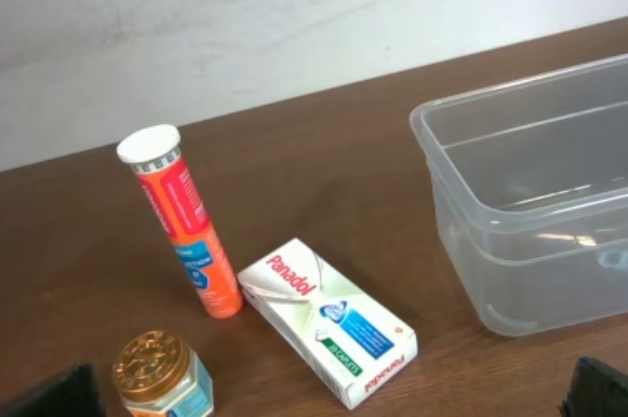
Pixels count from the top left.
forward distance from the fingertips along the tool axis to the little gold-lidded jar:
111 mm
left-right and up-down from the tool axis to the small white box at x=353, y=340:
8 mm right / 107 mm down
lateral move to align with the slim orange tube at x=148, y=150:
101 mm left
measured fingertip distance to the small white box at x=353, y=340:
176 mm
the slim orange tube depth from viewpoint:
255 mm
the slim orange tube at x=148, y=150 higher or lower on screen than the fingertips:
higher
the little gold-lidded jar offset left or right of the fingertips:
89 mm left
